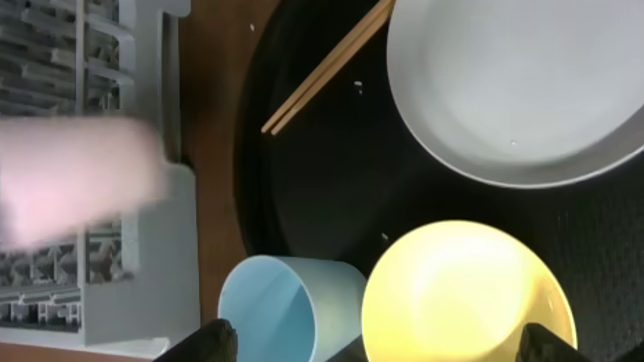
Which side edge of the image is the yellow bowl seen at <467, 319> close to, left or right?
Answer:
Right.
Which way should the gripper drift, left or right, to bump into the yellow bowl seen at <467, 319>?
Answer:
Right.
